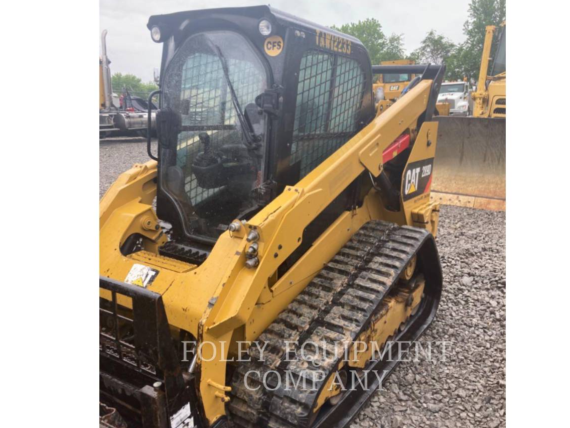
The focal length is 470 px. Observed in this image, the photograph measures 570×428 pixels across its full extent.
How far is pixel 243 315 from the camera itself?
231 centimetres

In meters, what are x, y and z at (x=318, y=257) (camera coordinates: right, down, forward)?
(0.21, 0.28, 2.98)

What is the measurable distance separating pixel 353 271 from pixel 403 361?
87 centimetres

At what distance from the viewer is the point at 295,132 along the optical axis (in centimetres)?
293

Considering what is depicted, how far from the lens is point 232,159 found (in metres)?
3.00

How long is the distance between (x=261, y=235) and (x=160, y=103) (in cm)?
143

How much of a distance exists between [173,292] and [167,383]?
0.52 metres

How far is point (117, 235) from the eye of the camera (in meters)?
3.10

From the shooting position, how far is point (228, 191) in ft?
10.0

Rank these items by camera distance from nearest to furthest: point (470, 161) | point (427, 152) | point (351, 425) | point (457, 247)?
point (351, 425) → point (427, 152) → point (457, 247) → point (470, 161)

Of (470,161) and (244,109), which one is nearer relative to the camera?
(244,109)

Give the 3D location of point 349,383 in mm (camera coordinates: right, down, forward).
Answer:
(398, 1038, 2868)

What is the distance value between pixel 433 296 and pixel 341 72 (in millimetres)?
1883

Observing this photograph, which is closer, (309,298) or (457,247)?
(309,298)

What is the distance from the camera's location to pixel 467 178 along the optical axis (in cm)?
748

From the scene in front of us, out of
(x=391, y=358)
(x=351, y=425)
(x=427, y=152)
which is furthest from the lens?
(x=427, y=152)

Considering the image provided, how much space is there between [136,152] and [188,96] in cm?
1091

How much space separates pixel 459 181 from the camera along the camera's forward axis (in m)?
7.55

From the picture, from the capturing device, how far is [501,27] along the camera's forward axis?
989cm

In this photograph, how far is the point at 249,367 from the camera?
2495 mm

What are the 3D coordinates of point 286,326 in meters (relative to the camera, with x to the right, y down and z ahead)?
(0.01, 0.63, 2.64)

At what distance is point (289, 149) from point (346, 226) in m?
0.71
